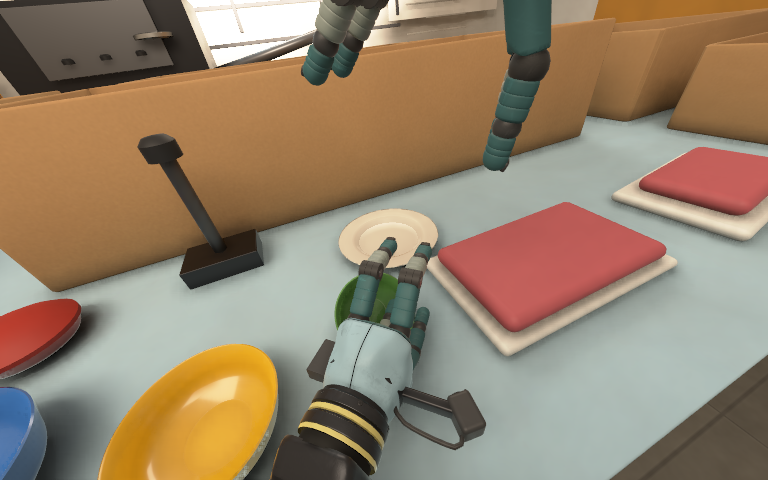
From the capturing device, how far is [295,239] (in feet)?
1.754

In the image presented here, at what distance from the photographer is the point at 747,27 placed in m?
0.861

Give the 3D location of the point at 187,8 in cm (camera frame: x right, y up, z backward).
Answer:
(-119.8, 141.1, -164.1)

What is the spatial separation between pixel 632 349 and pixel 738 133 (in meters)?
0.810

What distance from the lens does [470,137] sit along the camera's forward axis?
2.152ft

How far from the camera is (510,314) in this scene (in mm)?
299

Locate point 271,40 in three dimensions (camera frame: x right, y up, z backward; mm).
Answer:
(-1019, 1806, -2437)

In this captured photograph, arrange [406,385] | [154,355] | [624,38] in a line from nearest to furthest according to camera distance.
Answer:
1. [406,385]
2. [154,355]
3. [624,38]

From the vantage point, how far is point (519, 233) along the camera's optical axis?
41.0cm

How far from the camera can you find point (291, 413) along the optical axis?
0.277m

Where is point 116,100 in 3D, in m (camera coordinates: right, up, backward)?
(-0.382, 0.199, -0.384)

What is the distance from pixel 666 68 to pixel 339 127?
102.2cm

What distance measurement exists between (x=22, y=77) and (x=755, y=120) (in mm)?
2960

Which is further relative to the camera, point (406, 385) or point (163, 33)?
point (163, 33)

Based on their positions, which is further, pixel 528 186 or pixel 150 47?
pixel 150 47

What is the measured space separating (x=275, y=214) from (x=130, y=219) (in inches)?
9.17

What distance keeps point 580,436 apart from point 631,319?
16.6 cm

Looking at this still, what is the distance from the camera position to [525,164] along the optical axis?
0.697 m

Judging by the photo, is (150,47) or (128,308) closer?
(128,308)

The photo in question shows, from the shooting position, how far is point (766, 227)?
41.7 cm

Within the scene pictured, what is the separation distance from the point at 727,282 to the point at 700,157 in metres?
0.327

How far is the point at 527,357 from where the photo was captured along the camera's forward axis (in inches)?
11.66

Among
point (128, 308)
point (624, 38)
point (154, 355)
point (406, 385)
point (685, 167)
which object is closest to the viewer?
point (406, 385)
